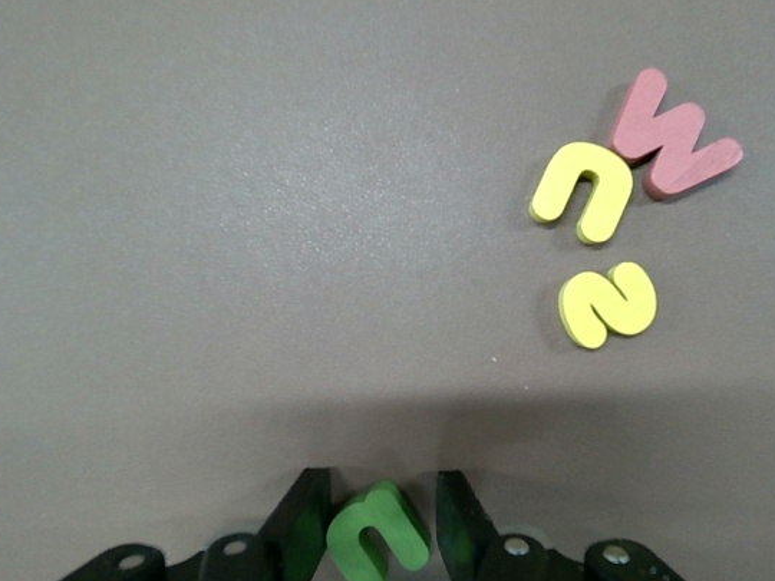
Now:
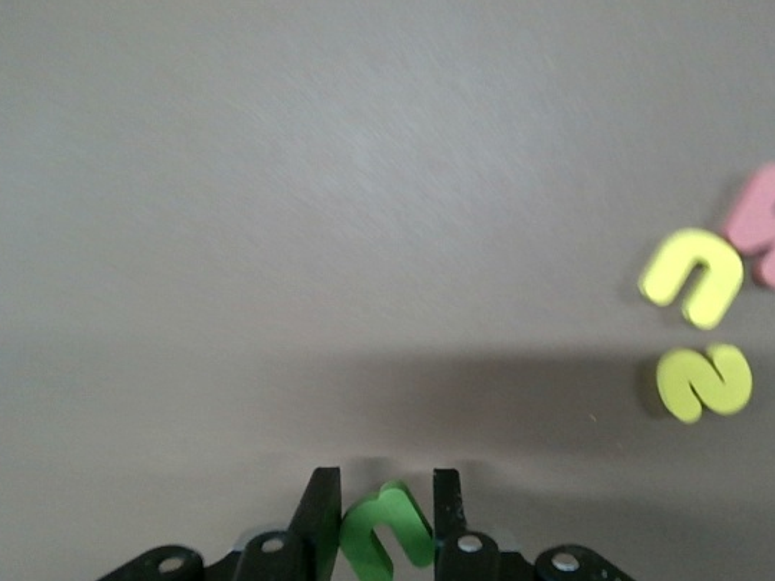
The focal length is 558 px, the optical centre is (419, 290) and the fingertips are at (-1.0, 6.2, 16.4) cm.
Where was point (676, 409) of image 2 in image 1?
[580, 336]
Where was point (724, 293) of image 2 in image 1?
[615, 205]
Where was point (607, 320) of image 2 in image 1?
[501, 251]
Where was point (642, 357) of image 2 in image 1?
[540, 287]
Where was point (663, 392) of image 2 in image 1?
[565, 319]
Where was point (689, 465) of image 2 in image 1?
[602, 400]
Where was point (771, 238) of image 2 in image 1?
[657, 145]
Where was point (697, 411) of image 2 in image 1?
[603, 335]
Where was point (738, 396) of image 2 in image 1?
[643, 314]
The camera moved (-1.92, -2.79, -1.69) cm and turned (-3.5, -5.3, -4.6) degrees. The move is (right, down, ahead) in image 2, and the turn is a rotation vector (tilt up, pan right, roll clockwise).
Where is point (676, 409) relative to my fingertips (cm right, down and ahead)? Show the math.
Same point in image 1: (580, 336)
Lens distortion: small
Corrected for the turn = (580, 336) rotated by (3.5, 5.3, 4.6) degrees = (634, 318)
Parallax in y = 318 - 409 = -91 px
Pixels from centre = 318 - 290 = 28 px
Depth = (focal length × move down - pixels from centre × move ahead) / parallax = (558 × (-2.79) - 28 × (-1.69)) / (-91) = (-1556.82 - (-47.32)) / (-91) = -1509.5 / (-91) = 16.6 cm
Right of the camera = (x - centre x) × depth / focal length = (676 - 419) × 16.6 / 558 = 7.6 cm
Down from the camera = (y - centre y) × depth / focal length = (409 - 290) × 16.6 / 558 = 3.5 cm
Offset = (right, down, depth) - fingertips = (7.6, 3.5, 16.6) - (-1.0, 6.2, 16.4) = (8.6, -2.7, 0.2) cm
If I closed now, would that point be between the fingertips? no
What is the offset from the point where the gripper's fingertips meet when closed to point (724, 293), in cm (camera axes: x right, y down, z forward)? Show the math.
Same point in image 1: (615, 205)
Lens distortion: small
Corrected for the turn = (615, 205) rotated by (3.5, 5.3, 4.6) degrees = (686, 185)
Parallax in y = 185 - 293 = -108 px
Pixels from centre = 185 - 290 = -105 px
Depth = (focal length × move down - pixels from centre × move ahead) / parallax = (558 × (-2.79) - (-105) × (-1.69)) / (-108) = (-1556.82 - 177.45) / (-108) = -1734.27 / (-108) = 16.1 cm
Right of the camera = (x - centre x) × depth / focal length = (724 - 419) × 16.1 / 558 = 8.8 cm
Down from the camera = (y - centre y) × depth / focal length = (293 - 290) × 16.1 / 558 = 0.1 cm
Offset = (right, down, depth) - fingertips = (8.8, 0.1, 16.1) - (-1.0, 6.2, 16.4) = (9.8, -6.1, -0.3) cm
If I closed now, would that point be between the fingertips? no
